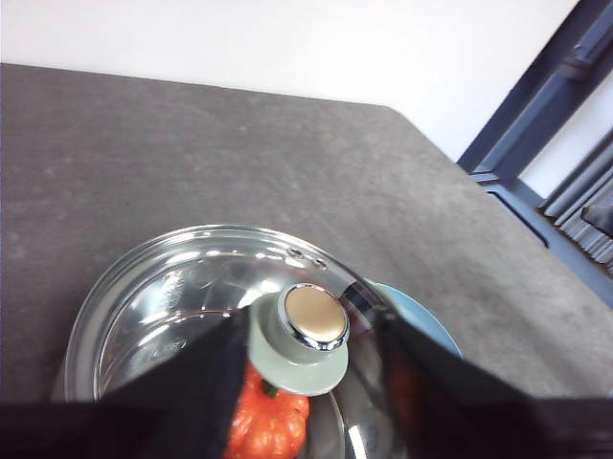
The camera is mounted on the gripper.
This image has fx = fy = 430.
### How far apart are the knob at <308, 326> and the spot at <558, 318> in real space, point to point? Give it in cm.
67.5 cm

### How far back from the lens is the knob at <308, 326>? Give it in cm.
23.7 cm

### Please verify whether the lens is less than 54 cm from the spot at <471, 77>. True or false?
false

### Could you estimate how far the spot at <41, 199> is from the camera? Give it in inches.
18.1 in

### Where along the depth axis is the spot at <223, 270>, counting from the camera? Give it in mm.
342 mm

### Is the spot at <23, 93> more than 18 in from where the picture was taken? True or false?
true

